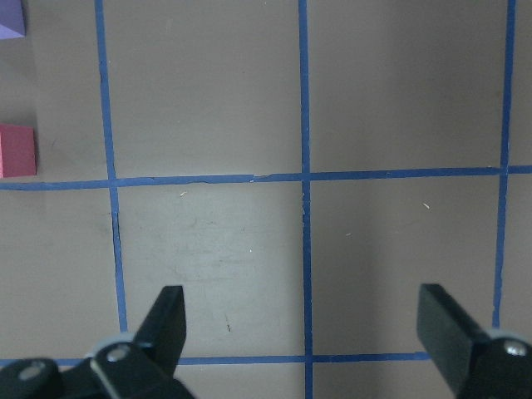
<question>Moving forward 0.2 m along where it's aimed, does the hand stay short of the pink-red block @ column 17, row 145?</question>
<answer>Yes.</answer>
<question>Side of the pink-red block @ column 17, row 145 with respect to the end effector: left or right?</question>
<answer>Left.</answer>
